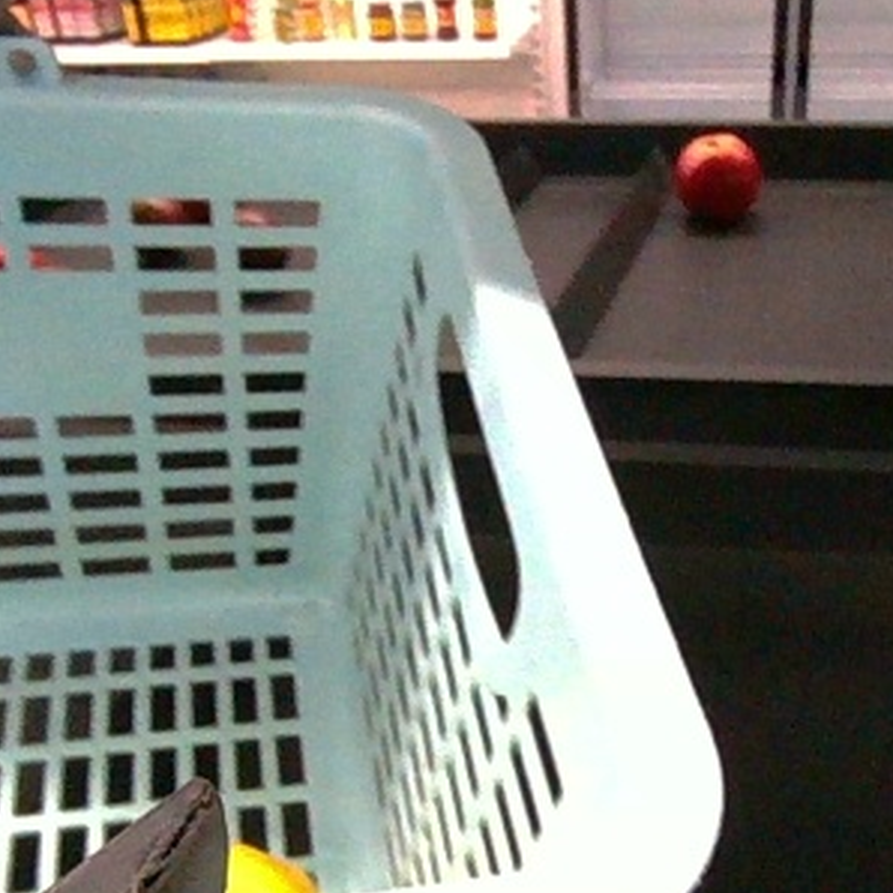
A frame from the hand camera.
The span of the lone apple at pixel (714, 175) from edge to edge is 10cm.
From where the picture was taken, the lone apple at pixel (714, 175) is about 127cm away.
